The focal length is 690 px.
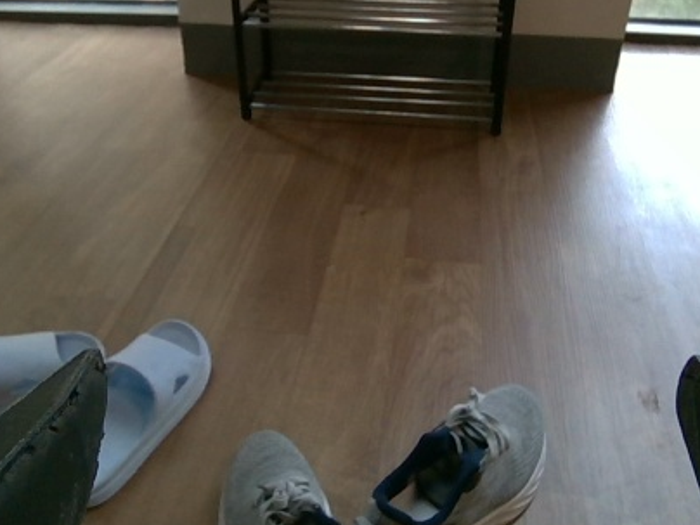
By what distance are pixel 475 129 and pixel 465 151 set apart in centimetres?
9.4

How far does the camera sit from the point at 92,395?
0.299 feet

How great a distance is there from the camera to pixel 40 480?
0.261ft

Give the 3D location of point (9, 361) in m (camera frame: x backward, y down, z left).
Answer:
(-0.680, 0.098, 0.337)

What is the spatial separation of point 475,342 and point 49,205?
672 mm

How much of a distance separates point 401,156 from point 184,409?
0.618 m

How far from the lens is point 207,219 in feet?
3.336

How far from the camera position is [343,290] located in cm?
88.9

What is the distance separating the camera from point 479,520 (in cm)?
57.7

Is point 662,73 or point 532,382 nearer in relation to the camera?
point 532,382

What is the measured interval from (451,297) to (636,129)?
61.0 centimetres

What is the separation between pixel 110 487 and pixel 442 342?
389 mm

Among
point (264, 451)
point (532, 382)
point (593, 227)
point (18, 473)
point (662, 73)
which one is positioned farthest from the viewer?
point (662, 73)

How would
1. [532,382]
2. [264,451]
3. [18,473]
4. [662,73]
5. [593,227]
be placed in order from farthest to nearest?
[662,73], [593,227], [532,382], [264,451], [18,473]

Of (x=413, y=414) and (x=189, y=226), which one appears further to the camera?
(x=189, y=226)

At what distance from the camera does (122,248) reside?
95.7 centimetres

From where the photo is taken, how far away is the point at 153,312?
85.4 centimetres

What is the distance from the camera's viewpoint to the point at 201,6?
1.279 metres

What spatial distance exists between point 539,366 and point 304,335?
27.1cm

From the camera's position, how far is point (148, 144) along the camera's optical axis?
120.0 cm

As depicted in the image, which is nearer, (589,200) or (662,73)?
(589,200)

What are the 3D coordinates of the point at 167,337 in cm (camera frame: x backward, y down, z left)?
(-78.8, 8.4, 20.8)

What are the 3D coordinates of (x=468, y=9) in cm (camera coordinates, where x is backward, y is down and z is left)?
(-122.3, -45.7, -21.4)
